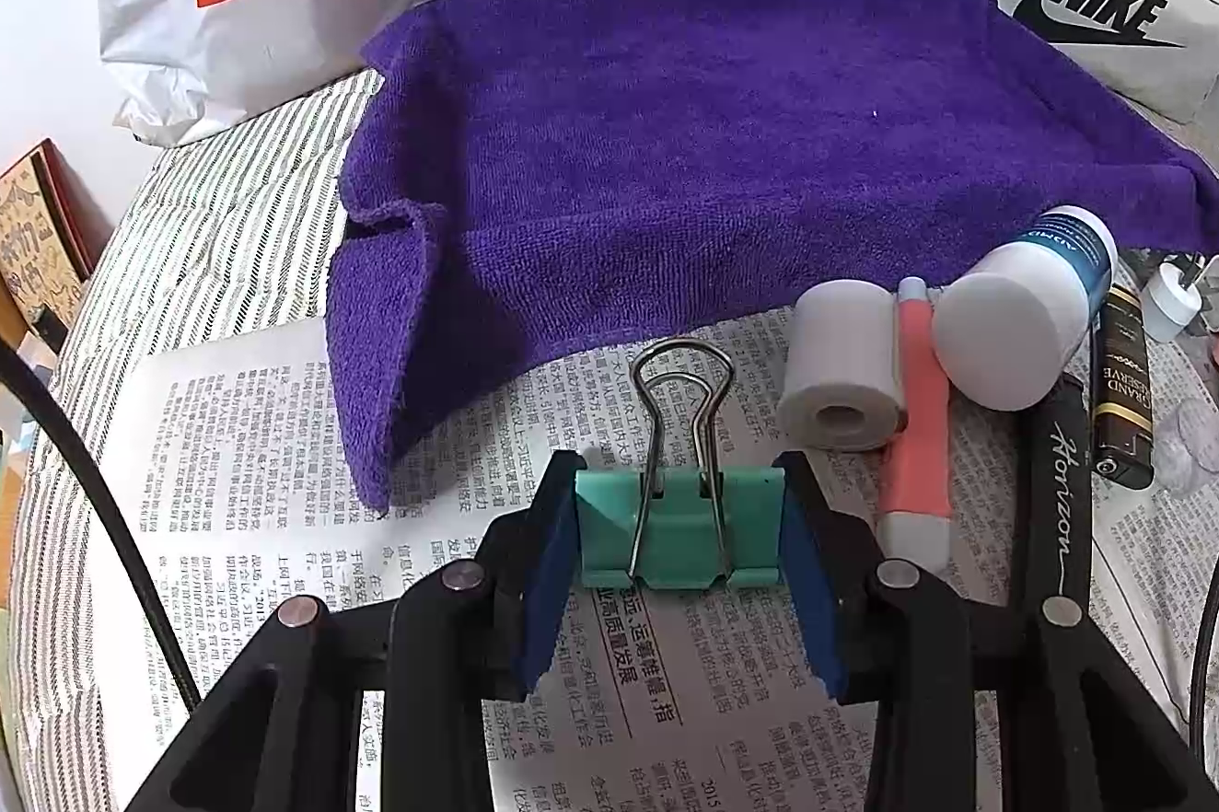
Question: To push the pink tube off the nearer of the photo's left and right edges, which side of it do I poke, left or right?
Answer: left

Question: After a horizontal flip of the image, would the pink tube sit on the left side of the green binder clip?
Answer: yes

